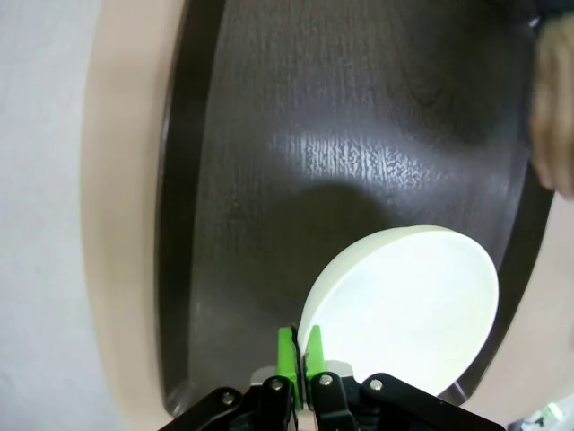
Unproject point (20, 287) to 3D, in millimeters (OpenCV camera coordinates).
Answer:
(-189, 47, 180)

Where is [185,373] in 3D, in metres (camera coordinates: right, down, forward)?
(-0.072, 0.115, 0.223)

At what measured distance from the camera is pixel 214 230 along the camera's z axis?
0.641 feet

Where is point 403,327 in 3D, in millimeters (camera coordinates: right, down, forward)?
(66, 56, 161)

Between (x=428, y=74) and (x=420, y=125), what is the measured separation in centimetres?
3.6

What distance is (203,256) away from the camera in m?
0.199

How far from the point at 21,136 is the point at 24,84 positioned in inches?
1.28

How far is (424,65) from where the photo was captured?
184 mm

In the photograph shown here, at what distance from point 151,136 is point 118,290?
10.4 cm

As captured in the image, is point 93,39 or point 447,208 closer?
point 93,39

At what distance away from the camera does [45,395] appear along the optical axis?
0.688 ft

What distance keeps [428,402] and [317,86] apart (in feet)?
0.550

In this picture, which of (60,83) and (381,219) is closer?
(60,83)

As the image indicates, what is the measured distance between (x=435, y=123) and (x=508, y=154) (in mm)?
92

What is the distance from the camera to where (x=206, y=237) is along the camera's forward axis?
0.642 ft

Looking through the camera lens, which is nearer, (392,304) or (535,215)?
(392,304)

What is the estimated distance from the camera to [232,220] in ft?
0.643

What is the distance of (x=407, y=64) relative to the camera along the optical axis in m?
0.182

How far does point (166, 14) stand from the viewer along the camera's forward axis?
0.146m

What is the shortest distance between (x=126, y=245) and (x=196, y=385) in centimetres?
12.5

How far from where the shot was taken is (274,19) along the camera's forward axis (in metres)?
0.163
